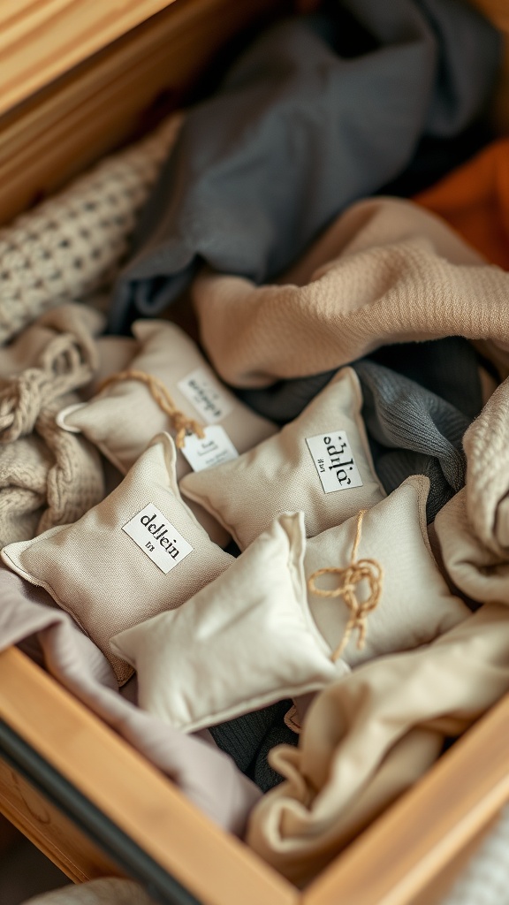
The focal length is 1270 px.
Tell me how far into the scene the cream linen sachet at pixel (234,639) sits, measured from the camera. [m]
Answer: 0.71 m.
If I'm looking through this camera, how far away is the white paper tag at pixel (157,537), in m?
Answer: 0.78 m.
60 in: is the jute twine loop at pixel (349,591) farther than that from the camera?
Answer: No.
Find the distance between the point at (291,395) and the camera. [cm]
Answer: 90 cm.
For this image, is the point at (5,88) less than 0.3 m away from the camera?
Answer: No.
